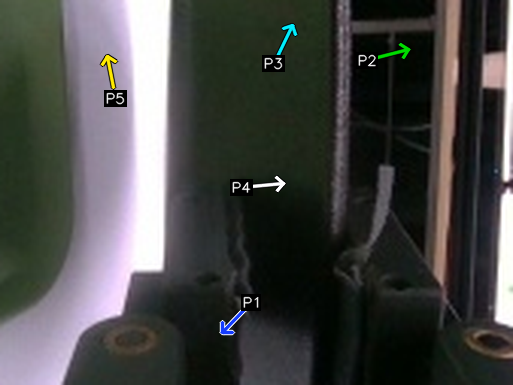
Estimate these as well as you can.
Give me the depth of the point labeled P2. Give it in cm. 196.5cm
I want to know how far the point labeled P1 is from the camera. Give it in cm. 8.1cm
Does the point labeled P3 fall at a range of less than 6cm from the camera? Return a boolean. False
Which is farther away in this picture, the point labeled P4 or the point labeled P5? The point labeled P5
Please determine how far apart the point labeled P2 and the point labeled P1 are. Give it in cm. 198.1cm
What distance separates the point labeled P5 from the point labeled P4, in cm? 21.6cm
